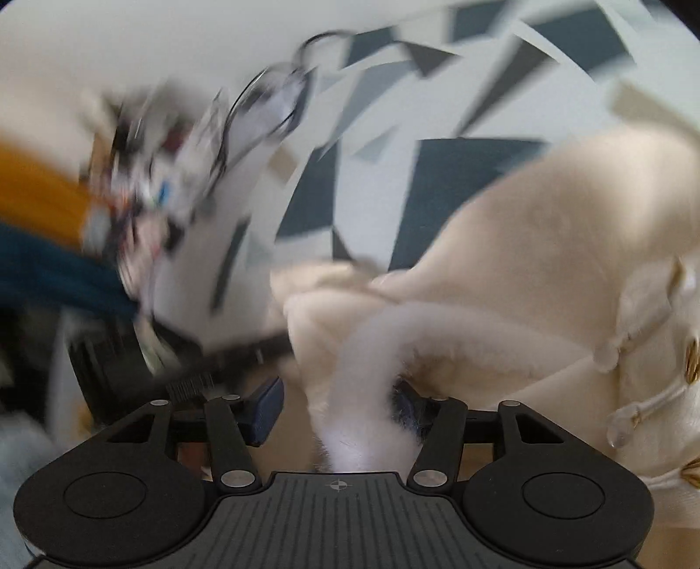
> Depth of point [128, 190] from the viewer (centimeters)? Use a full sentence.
From where the picture was taken, point [128, 190] is about 98.4cm away.
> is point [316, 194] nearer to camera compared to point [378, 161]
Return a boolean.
False
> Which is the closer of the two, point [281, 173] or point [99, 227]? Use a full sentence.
Of the two, point [281, 173] and point [99, 227], the one nearest the camera is point [281, 173].
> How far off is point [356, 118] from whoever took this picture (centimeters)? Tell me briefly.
In camera coordinates, point [356, 118] has a depth of 36.1cm.
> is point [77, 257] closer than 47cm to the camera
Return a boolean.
False
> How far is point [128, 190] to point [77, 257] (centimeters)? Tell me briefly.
The distance of point [128, 190] from point [77, 257] is about 34.1cm.
